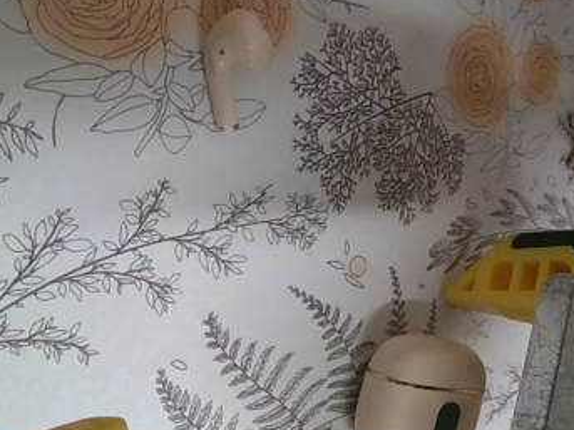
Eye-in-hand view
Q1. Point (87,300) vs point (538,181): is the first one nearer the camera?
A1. yep

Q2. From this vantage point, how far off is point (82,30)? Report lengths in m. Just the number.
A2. 0.157

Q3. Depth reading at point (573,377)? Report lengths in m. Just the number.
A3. 0.129

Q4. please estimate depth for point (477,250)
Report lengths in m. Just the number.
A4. 0.257

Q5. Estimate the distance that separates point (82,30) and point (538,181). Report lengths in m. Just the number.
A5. 0.200

